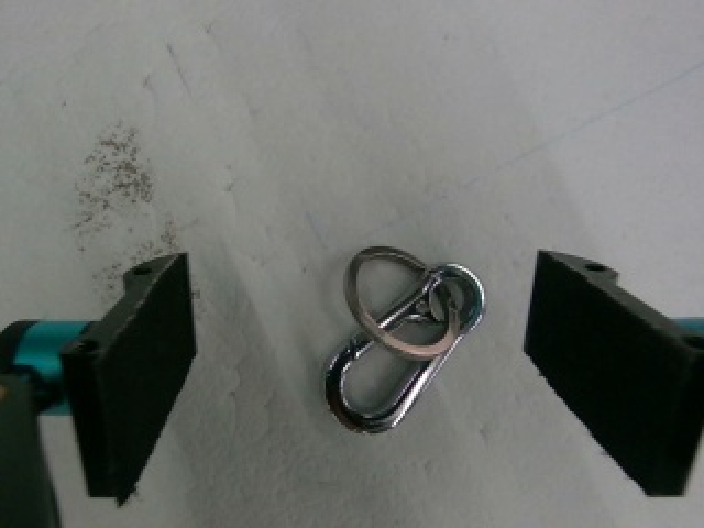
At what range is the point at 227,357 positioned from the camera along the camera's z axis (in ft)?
0.38

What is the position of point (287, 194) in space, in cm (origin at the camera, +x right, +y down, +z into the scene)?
(-1.7, -1.8, 12.1)

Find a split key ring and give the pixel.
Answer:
(388, 309)

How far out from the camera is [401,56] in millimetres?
130

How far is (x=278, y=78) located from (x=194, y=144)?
0.092 feet

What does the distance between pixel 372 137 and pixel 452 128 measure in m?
0.02

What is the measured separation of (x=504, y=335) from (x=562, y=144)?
0.06 m

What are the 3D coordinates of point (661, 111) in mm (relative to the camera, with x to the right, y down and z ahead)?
(88, -44, 144)

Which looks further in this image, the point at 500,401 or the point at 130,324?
the point at 500,401

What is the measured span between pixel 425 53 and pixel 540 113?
0.04 metres

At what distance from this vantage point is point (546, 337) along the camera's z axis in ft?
0.31

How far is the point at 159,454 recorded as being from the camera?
0.360 feet

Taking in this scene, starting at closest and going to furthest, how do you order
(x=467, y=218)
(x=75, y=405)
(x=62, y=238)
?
(x=75, y=405), (x=62, y=238), (x=467, y=218)

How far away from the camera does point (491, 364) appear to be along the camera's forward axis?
0.13 meters

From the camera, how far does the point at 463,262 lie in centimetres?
12.9

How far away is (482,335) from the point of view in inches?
5.04

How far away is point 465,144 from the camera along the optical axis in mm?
132

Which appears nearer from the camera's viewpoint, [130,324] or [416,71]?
[130,324]
